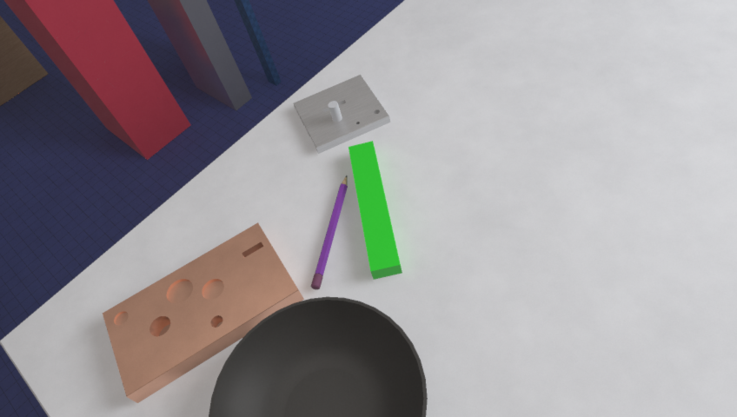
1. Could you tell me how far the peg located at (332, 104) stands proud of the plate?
0.024 metres.
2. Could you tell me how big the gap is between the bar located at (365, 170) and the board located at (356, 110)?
0.026 metres.
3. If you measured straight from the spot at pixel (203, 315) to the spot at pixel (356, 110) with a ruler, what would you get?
0.311 metres.
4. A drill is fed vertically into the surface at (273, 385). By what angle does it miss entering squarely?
29°.
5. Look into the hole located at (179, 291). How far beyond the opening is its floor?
0.004 metres.
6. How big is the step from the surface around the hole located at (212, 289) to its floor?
0.005 metres.
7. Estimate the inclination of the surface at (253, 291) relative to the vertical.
90°.
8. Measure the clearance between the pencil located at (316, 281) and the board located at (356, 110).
0.056 metres.
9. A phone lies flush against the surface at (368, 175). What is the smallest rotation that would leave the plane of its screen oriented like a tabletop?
0°.
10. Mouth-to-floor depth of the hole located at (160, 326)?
0.019 metres.
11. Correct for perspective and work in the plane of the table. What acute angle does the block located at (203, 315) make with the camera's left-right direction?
31°.
